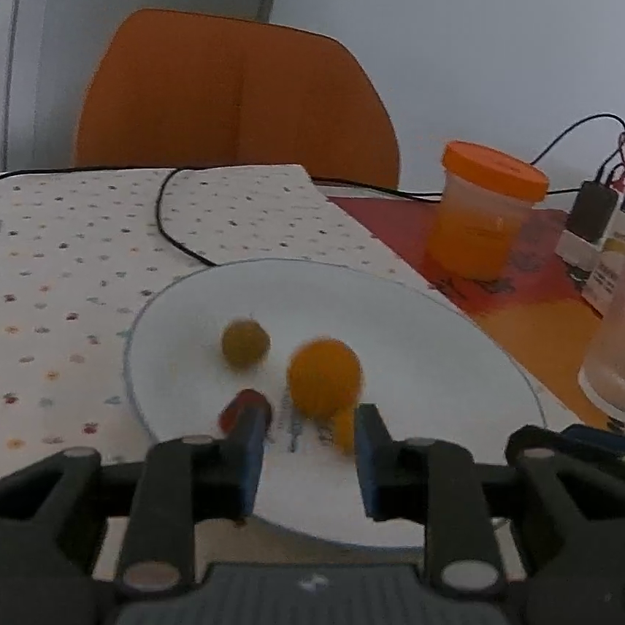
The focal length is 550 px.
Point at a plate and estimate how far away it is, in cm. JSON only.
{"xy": [436, 375], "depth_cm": 30.9}
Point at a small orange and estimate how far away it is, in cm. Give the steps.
Pixel: (323, 375)
Edges: (290, 395), (358, 360)
Apparent span = sqrt((358 - 290)**2 + (395 - 360)**2) = 76 px
Physical span ~ 3.6 cm
Depth = focal length * physical span / apparent span = 550 * 3.6 / 76 = 26.1 cm
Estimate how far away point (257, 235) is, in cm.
44.4
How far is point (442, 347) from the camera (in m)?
0.318
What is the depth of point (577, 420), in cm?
31.8
